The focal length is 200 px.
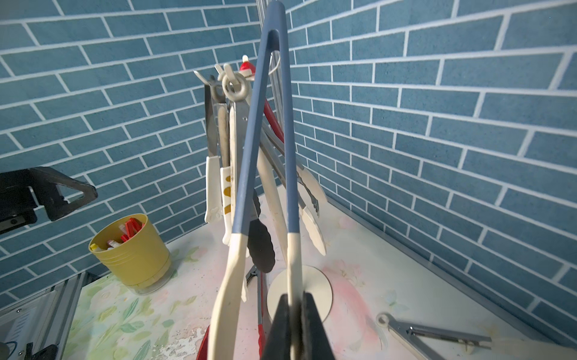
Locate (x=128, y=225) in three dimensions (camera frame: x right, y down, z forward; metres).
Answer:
(-0.396, 0.088, 0.492)

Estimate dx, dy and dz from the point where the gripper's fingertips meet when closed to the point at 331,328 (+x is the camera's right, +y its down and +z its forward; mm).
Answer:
(75, 203, 291)

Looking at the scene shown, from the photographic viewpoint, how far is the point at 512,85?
0.266m

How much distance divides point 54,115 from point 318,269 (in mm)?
696

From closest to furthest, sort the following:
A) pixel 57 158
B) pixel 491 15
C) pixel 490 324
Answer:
1. pixel 491 15
2. pixel 490 324
3. pixel 57 158

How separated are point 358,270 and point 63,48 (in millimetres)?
796

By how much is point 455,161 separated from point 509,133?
0.079m

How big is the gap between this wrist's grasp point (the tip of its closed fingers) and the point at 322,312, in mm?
367

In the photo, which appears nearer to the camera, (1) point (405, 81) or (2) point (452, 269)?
(1) point (405, 81)

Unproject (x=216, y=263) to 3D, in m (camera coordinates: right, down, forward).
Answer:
(-0.204, 0.196, 0.552)

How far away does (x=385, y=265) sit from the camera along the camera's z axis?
475 millimetres

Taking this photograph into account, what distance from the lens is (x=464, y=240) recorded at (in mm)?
398

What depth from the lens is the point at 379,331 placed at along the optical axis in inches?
14.66

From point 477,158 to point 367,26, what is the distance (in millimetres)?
297

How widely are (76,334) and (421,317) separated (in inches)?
28.93

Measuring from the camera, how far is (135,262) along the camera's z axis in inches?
18.00

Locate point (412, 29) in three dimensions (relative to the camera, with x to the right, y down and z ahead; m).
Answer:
(0.199, -0.242, 0.334)

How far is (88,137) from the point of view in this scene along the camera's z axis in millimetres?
506

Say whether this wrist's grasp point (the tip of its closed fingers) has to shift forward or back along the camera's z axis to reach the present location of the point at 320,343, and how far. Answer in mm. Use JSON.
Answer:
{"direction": "back", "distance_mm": 30}

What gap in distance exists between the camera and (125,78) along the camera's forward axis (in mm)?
504

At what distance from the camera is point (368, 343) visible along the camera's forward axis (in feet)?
1.183

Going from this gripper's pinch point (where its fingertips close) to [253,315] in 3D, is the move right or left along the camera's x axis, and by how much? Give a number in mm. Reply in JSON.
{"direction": "left", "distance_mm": 81}

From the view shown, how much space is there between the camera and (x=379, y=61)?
0.401 m

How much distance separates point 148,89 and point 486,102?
2.346 ft

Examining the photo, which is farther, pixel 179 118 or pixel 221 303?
pixel 179 118

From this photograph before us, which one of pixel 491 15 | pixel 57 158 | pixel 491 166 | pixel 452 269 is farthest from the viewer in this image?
pixel 57 158
